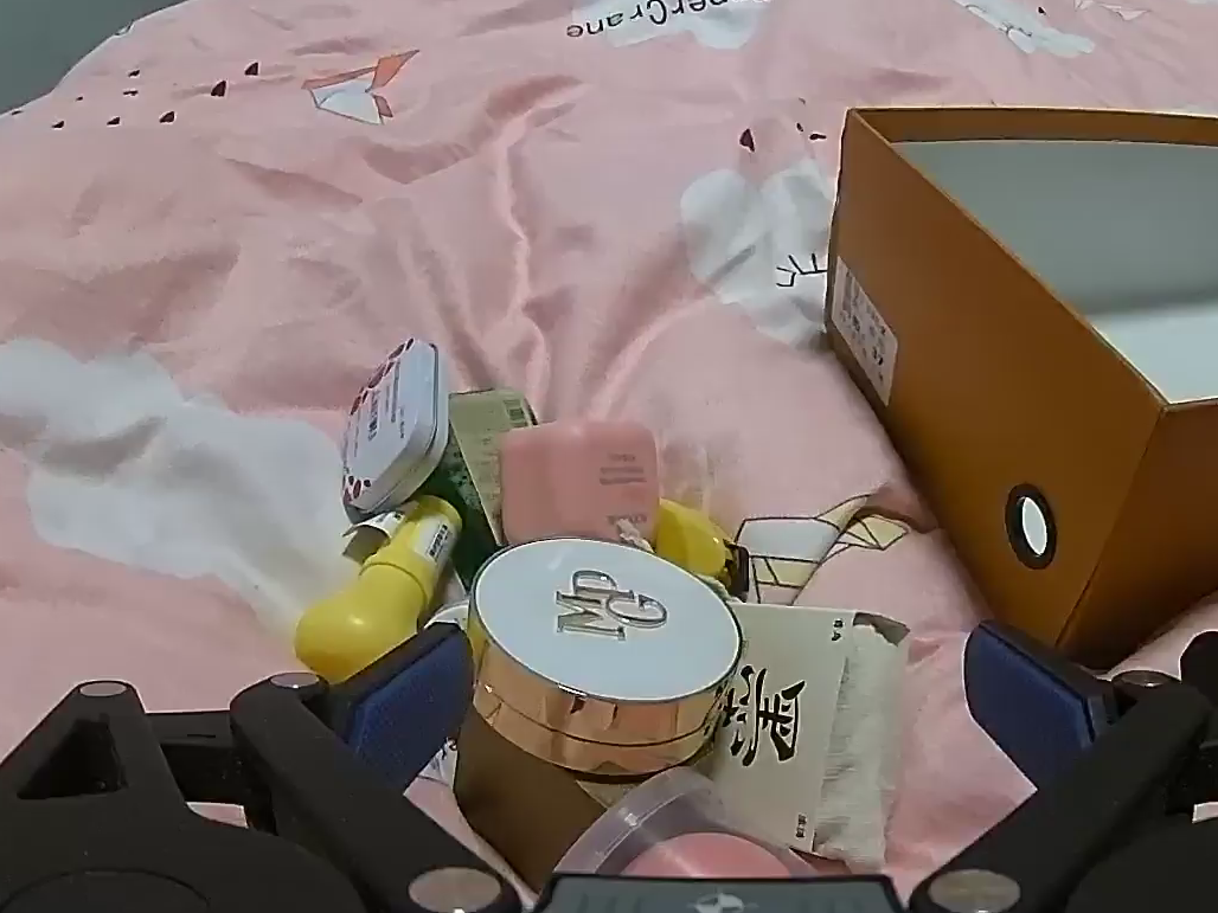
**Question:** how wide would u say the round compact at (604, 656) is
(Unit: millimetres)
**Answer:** ~69 mm

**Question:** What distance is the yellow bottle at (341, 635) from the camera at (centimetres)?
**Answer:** ~24 cm

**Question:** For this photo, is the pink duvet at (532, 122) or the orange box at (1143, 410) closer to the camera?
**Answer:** The orange box

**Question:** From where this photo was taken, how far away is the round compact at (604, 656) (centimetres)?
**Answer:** ~22 cm

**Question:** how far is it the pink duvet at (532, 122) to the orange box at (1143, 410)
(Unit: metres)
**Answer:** ~0.40 m

